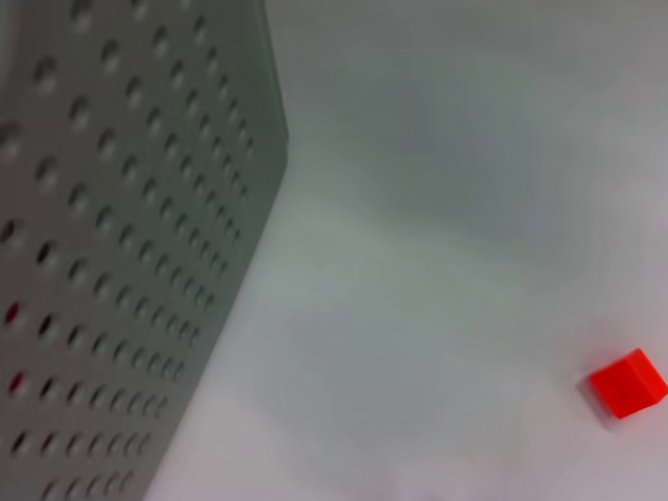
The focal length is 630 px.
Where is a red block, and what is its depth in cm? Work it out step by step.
Location: (629, 385)
Edges: (602, 401), (656, 370)
Apparent span = √((656 − 602)² + (401 − 370)²) = 62 px
Real span ≈ 1.8 cm
Distance = focal length × real span ÷ apparent span = 630 × 1.8 ÷ 62 = 18.3 cm
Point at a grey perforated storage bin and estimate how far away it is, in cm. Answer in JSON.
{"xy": [144, 136], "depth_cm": 11.5}
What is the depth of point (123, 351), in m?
0.14
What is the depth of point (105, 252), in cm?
11.6
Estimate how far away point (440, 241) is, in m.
0.22
